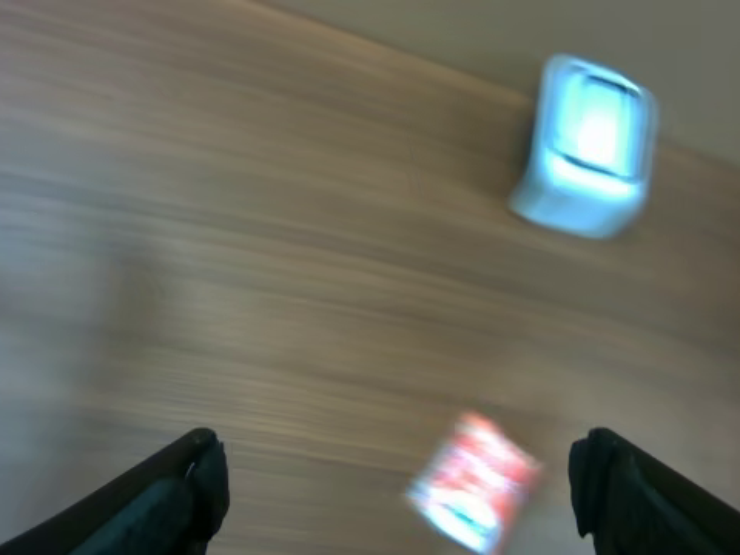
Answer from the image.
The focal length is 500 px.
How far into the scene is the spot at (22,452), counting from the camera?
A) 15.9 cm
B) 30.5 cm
B
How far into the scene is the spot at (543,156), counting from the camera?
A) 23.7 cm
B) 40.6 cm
B
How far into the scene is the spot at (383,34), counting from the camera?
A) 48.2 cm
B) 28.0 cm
A
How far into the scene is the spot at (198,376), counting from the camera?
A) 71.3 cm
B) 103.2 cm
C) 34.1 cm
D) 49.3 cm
C
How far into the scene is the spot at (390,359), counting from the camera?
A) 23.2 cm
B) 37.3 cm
B
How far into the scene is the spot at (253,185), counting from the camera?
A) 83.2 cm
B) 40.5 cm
B
